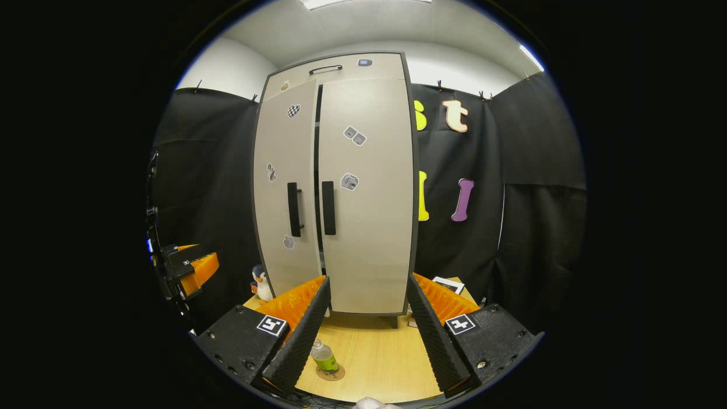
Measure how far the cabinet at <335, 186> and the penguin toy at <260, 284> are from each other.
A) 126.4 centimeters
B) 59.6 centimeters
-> B
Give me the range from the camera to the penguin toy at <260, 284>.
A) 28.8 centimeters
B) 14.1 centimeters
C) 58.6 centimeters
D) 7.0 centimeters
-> C
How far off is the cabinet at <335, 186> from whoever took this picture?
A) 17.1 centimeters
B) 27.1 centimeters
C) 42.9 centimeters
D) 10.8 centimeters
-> C
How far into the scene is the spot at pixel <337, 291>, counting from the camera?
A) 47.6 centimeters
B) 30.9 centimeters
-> A
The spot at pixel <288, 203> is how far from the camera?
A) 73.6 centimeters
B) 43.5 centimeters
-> B
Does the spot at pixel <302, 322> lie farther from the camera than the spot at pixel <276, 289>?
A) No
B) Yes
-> A
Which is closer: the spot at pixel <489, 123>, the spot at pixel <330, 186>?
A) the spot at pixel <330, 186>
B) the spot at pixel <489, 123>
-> A
